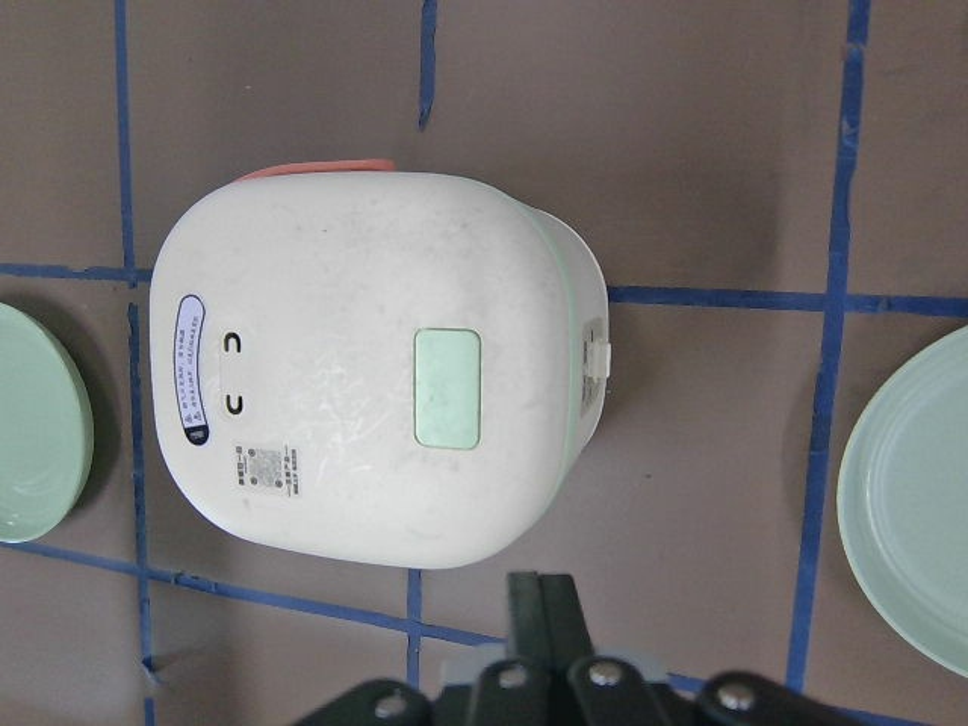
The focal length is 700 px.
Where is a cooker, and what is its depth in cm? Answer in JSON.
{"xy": [380, 378], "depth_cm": 26.9}
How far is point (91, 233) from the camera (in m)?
0.547
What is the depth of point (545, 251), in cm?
26.6
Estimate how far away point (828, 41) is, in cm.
37.1
